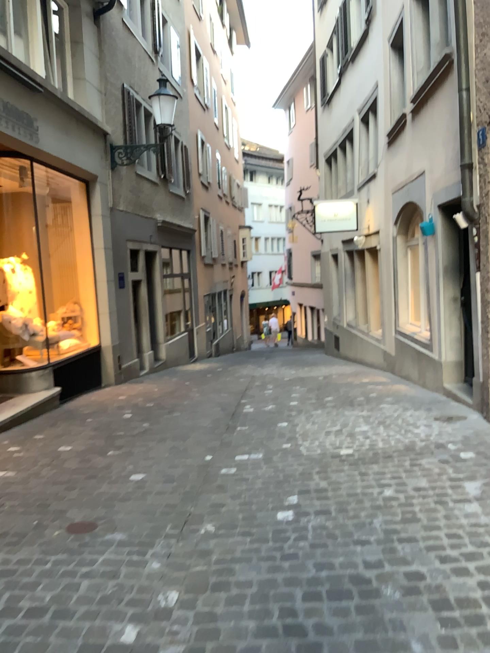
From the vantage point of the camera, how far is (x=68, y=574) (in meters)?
2.58

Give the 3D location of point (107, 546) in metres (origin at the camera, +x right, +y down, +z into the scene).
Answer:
(-0.72, 1.20, 2.87)

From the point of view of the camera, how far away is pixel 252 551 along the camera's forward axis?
2.75 metres

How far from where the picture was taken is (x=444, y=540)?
271 cm

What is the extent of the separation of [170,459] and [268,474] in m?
0.91

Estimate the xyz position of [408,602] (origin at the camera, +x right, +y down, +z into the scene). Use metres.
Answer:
(0.67, 1.16, 2.23)

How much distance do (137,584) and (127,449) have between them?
2.30 m

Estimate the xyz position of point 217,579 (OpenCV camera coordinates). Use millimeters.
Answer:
(-124, 1193, 2500)

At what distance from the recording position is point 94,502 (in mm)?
3482

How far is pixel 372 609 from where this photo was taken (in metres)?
2.19

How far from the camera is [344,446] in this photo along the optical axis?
443 centimetres

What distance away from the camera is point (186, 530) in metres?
3.04

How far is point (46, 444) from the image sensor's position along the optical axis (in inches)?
193

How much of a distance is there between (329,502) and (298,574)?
0.85 metres

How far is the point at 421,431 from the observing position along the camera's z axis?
462 centimetres
